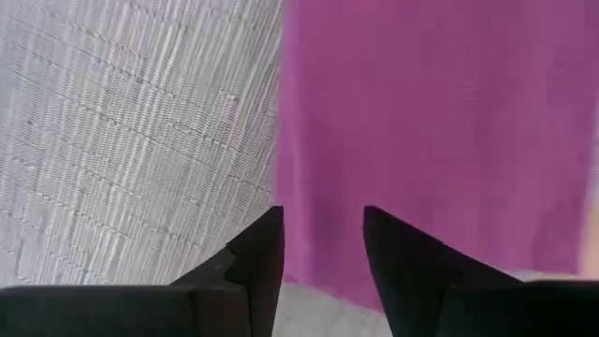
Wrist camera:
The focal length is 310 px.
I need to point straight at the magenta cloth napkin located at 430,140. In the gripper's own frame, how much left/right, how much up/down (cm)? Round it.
Go 5 centimeters to the right and 2 centimeters up.
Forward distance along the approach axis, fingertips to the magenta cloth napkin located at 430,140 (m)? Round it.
Around 0.03 meters forward.
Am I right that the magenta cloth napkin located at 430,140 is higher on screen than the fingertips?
Yes.
